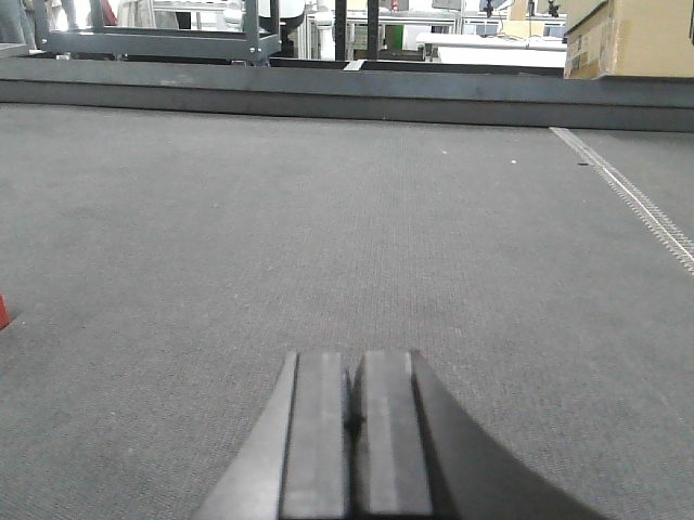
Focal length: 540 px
How far back from the lens is pixel (x=501, y=493)? No need to be exact.
Answer: 7 cm
What is the direct line distance between the magnetic block seen at (x=3, y=313) and pixel (x=483, y=410)? No need to be exact.
Answer: 32 cm
How far away does the cardboard box seen at (x=630, y=39) sit from the point where this was shot? No need to be exact.
Answer: 80 cm
How far from the cardboard box seen at (x=630, y=39) is pixel (x=504, y=364)? No need to be exact.
Answer: 68 cm
Please tell me the depth of the magnetic block seen at (x=3, y=313) as seen from the camera. No need to be exact.
Answer: 36 cm
Tell me how far into the scene pixel (x=483, y=410) sits, measured from the camera. No need to be exact.
Answer: 30 cm
